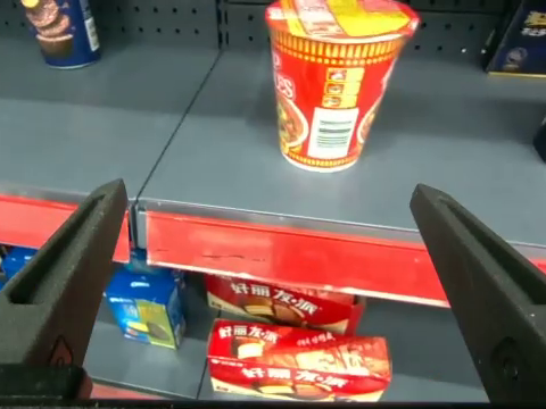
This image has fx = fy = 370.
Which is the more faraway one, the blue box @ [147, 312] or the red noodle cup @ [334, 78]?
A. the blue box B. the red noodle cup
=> A. the blue box
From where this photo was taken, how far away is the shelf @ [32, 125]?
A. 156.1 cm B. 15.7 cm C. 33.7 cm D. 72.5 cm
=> C. 33.7 cm
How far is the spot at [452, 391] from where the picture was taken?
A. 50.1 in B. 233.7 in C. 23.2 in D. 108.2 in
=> C. 23.2 in
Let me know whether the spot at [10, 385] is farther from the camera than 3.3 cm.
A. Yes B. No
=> A. Yes
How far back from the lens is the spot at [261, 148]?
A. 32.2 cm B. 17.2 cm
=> A. 32.2 cm
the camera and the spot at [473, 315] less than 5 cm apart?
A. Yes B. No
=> B. No
